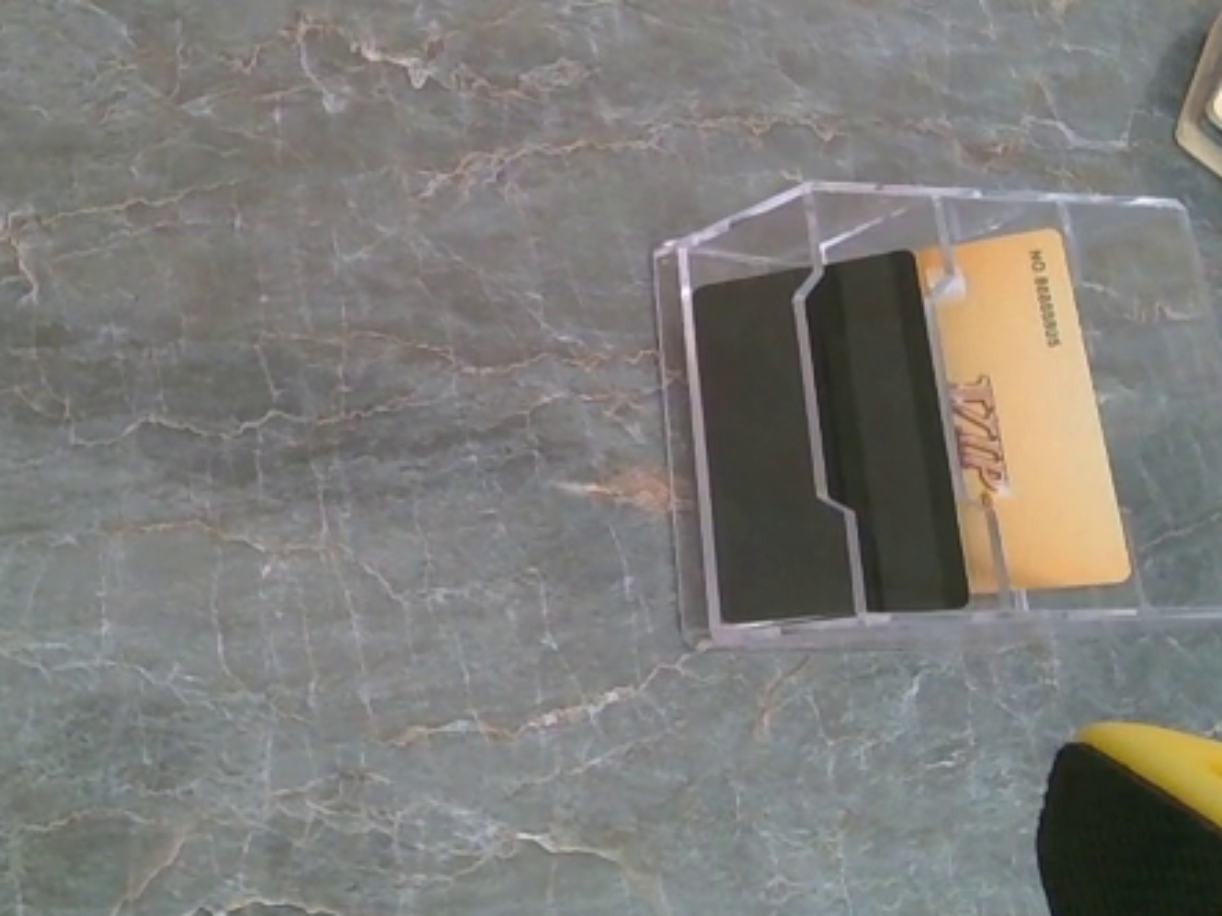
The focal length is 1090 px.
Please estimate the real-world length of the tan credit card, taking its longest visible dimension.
3.3 in
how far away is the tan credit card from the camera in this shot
9.9 in
